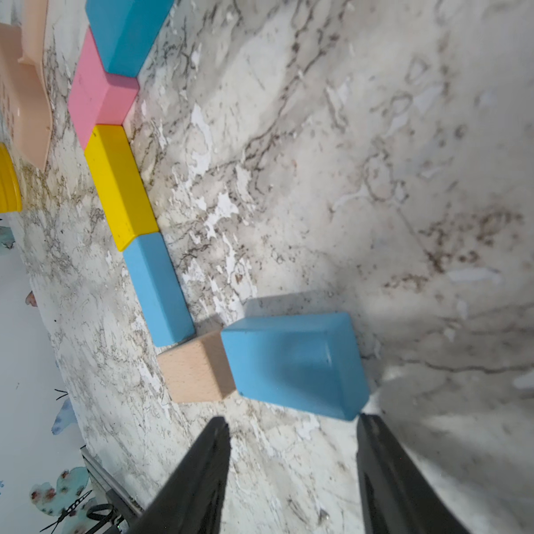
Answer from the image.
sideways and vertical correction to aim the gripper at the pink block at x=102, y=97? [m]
0.092 metres to the left, 0.091 metres up
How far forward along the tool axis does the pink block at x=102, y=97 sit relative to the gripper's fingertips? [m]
0.102 metres
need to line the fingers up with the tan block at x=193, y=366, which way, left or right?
left
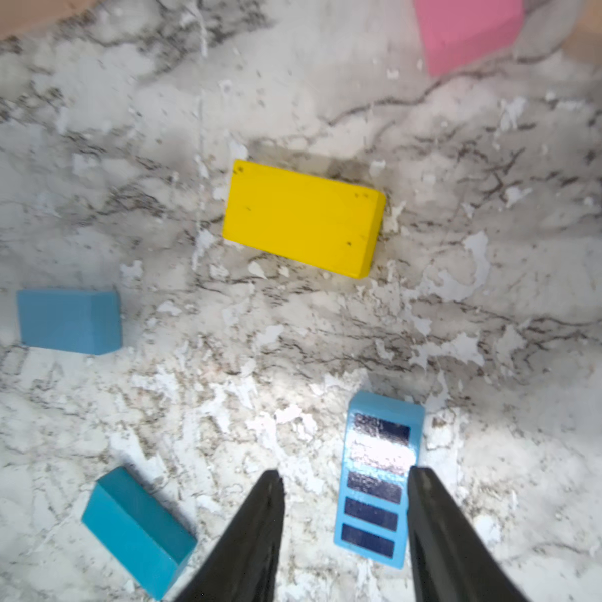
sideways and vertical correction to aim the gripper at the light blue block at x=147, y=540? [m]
0.097 metres to the left, 0.089 metres down
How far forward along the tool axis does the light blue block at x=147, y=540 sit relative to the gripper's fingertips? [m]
0.038 metres
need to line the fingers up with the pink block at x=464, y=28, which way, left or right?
right
